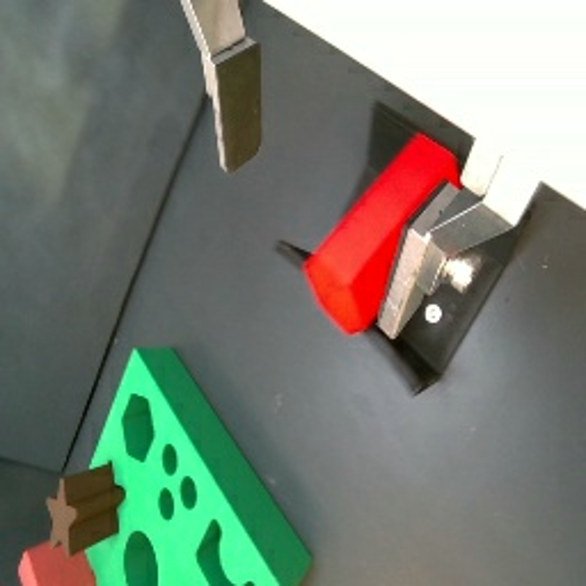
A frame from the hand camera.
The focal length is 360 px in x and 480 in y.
<question>Is distance camera to the spot at pixel <381, 262> smaller than 0.1m? Yes or no?</question>
<answer>No.</answer>
<question>Depth of the spot at pixel <326, 131> from the viewer? Measure in metres. Roughly is fine.</question>
<answer>0.33m.</answer>
<question>Say which is more distant from the camera: the spot at pixel <436, 202> or the spot at pixel <415, 477>.</question>
<answer>The spot at pixel <415, 477>.</answer>
<question>If I'm looking through this camera, how far away is the spot at pixel <479, 225>? Measure in metres. Roughly is fine.</question>
<answer>0.10m.</answer>
<question>the depth at the spot at pixel <397, 124>? Measure in metres. Roughly is fine.</question>
<answer>0.26m.</answer>
